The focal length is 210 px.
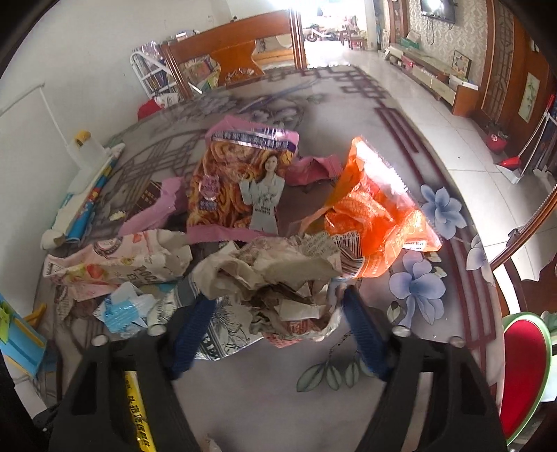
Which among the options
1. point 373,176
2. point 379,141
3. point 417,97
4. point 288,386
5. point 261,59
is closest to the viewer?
point 288,386

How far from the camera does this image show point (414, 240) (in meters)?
0.143

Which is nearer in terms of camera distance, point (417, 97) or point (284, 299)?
point (284, 299)

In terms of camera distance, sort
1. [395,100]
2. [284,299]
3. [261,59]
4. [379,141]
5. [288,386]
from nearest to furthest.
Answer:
[284,299] → [288,386] → [379,141] → [395,100] → [261,59]

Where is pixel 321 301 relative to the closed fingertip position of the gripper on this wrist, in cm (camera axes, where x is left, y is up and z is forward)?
(-1.9, 0.5, -3.2)

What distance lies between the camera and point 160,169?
12.19 inches

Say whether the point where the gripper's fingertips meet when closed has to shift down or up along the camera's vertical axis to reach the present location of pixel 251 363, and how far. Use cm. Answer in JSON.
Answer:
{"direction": "down", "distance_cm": 6.2}

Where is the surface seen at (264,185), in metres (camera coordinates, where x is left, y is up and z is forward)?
(0.012, 0.039, 0.167)

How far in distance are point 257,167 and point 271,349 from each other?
5.73 inches

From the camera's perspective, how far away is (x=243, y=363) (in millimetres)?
144

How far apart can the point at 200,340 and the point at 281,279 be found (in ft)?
0.150

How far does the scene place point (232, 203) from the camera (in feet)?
0.583

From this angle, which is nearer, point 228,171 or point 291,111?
point 228,171

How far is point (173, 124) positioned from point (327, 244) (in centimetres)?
48.9

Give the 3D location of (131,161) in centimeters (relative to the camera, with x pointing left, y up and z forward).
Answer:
(32.7, 16.5, 37.2)

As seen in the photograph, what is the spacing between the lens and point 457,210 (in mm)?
165

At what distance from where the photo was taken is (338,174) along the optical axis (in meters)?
0.215

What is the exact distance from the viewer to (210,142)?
15.6 cm

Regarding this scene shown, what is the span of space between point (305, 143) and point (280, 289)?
8.69 inches

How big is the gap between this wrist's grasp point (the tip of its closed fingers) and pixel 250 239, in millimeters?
66

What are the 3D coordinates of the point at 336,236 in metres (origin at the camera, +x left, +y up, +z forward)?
(-0.034, -0.001, 0.123)

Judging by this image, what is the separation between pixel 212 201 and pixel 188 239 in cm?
3.8

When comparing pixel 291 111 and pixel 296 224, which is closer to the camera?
pixel 296 224

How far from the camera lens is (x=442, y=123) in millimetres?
1331

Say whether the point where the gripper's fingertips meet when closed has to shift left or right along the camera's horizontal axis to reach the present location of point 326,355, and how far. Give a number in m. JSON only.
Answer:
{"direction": "right", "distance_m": 0.033}

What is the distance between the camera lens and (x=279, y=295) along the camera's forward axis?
0.300ft

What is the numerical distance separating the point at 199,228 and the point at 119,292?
0.085m
